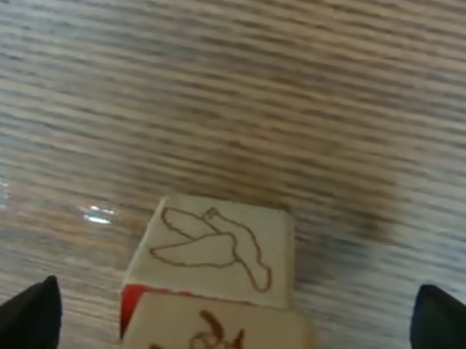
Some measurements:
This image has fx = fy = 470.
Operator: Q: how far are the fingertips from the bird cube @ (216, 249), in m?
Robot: 0.015
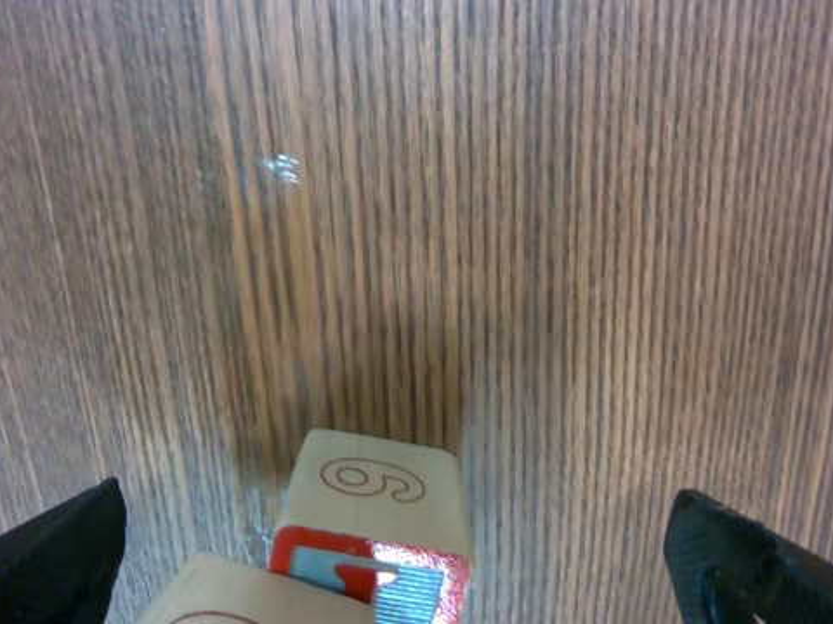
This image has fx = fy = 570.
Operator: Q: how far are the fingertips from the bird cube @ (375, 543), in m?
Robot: 0.016
